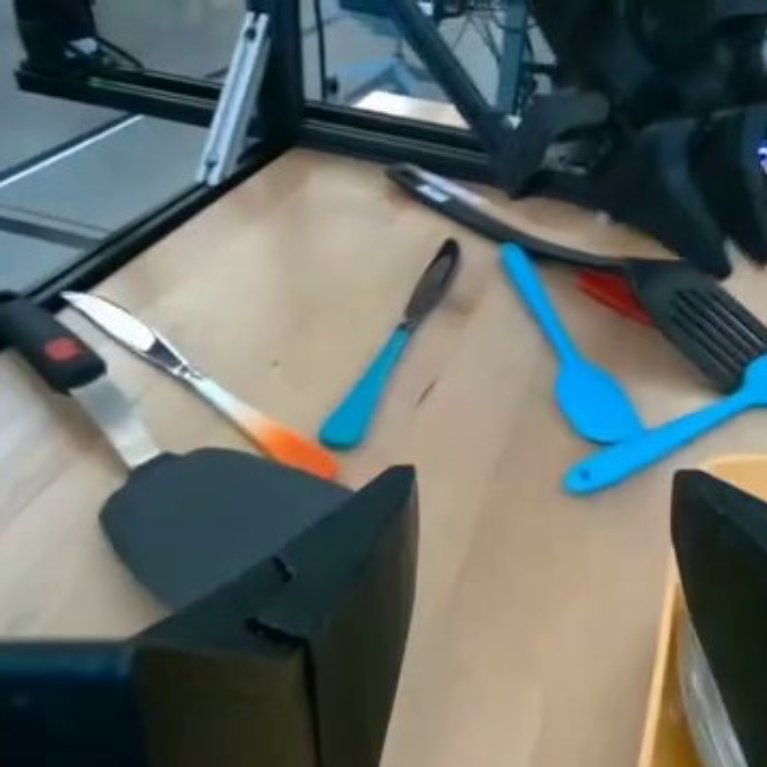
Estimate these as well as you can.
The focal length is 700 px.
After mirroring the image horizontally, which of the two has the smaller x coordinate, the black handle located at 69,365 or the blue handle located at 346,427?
the blue handle
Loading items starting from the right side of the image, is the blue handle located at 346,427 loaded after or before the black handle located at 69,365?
before
